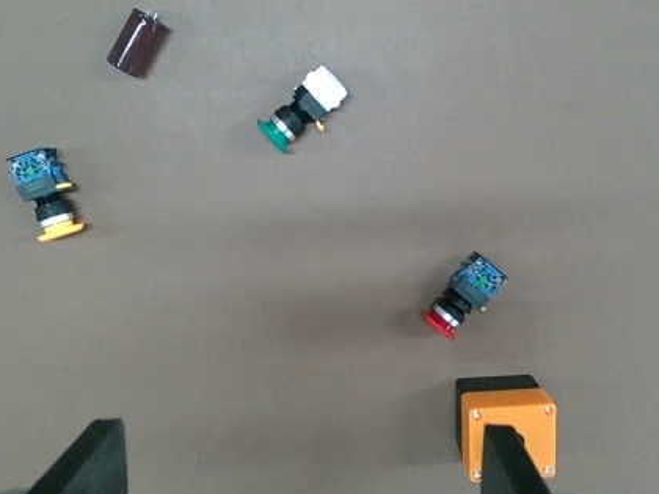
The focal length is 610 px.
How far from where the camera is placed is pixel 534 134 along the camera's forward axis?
0.540 meters

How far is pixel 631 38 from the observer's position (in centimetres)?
52.0

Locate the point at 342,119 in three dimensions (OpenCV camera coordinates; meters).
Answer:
(0.012, -0.114, 0.539)

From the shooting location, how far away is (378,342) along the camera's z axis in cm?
58.5

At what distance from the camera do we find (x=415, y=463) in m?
0.613

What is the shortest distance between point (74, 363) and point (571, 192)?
497 mm

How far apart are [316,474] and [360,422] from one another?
2.79 inches

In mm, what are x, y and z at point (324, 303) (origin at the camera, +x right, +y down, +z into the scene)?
(-5, 53, 578)

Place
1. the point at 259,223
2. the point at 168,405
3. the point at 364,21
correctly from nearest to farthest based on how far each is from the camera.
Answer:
the point at 364,21 < the point at 259,223 < the point at 168,405

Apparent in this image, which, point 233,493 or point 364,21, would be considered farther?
point 233,493

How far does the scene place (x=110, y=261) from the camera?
0.572 m

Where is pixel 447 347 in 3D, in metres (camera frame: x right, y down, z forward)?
(0.114, 0.096, 0.586)

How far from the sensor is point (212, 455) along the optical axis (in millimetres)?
614

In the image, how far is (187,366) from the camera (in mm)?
594

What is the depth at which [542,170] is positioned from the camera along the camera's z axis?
0.547 m

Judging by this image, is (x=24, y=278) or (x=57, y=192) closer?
(x=57, y=192)

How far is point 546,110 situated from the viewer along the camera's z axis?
535 millimetres

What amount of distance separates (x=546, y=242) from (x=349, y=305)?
0.194m

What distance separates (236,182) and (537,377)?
1.128ft

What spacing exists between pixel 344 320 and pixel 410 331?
0.064 meters

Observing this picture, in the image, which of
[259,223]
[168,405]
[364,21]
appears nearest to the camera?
[364,21]

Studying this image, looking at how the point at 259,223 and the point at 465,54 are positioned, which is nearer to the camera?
the point at 465,54

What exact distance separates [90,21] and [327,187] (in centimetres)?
25.3
